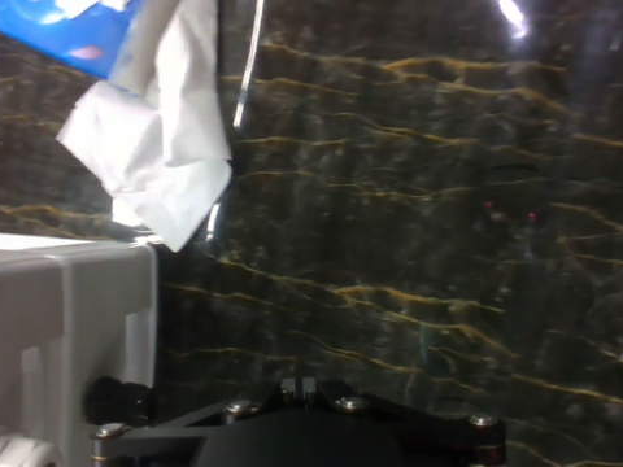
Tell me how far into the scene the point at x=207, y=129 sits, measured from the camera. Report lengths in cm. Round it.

37

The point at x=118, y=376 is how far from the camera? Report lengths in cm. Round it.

37

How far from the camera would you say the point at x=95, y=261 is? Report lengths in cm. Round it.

34

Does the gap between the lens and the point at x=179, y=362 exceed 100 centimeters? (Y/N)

N

